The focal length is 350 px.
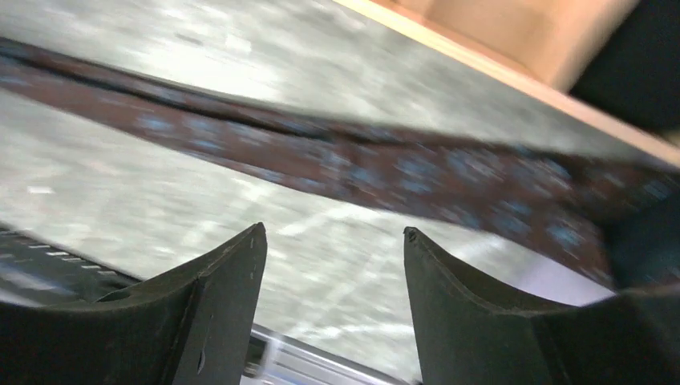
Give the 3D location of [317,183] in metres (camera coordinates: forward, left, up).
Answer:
(0.272, 0.023, 0.006)

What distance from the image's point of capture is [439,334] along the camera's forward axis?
0.298ft

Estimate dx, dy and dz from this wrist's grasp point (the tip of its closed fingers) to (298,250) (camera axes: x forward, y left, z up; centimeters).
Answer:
(16.4, 3.7, -3.5)

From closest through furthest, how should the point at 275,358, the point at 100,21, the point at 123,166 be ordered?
the point at 100,21
the point at 123,166
the point at 275,358

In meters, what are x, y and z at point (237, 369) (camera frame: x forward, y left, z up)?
(0.113, 0.036, -0.058)

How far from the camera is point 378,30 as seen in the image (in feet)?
0.691

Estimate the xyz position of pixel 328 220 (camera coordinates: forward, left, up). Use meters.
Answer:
(0.290, 0.015, -0.024)

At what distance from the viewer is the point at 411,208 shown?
26.7 cm

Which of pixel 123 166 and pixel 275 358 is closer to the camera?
pixel 123 166

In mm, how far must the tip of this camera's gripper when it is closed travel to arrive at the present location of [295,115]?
126

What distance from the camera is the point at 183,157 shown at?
0.938 ft

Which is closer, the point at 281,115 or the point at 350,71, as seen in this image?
the point at 350,71

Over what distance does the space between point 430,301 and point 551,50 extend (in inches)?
6.58

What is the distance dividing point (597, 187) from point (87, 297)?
524mm

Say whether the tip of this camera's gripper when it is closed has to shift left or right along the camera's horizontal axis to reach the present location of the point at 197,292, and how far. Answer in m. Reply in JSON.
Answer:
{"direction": "left", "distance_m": 0.030}

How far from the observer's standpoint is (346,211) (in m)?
0.282

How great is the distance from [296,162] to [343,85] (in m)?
0.070

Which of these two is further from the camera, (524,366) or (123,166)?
(123,166)

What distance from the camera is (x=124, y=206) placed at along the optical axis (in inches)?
12.88

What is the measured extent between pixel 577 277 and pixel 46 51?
1.457 feet

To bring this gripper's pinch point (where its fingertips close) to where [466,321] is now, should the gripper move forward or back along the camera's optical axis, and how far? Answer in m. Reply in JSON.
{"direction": "back", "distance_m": 0.078}

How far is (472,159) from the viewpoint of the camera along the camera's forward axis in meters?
0.239

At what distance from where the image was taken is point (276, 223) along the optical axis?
30.2 centimetres

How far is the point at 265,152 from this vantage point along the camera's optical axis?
267 millimetres

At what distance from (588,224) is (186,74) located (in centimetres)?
30.5

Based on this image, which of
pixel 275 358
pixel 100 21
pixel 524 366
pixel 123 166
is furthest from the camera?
pixel 275 358

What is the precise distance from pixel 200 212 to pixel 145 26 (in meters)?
0.153
